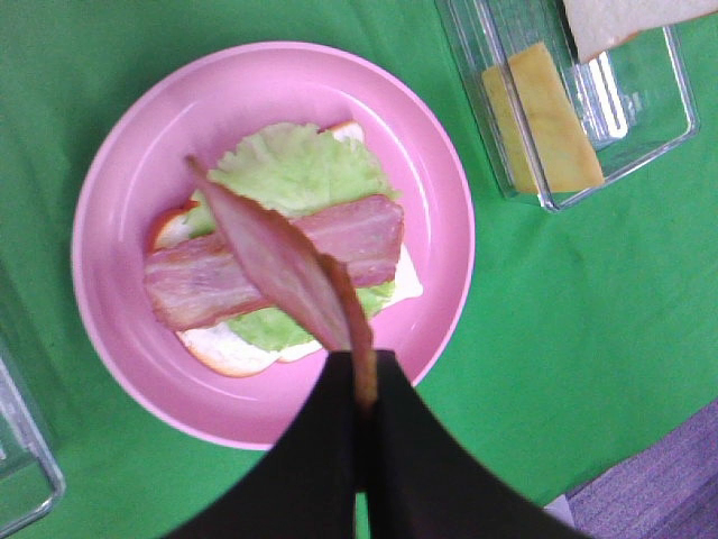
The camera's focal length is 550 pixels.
The picture puts the laid strip at column 365, row 230 at a depth of 11.6 inches.
The direct distance between the plate at column 125, row 168 and the laid strip at column 365, row 230 works out to 4.8 inches.
As far as I can tell, the plate at column 125, row 168 is 10.4 inches from the camera.
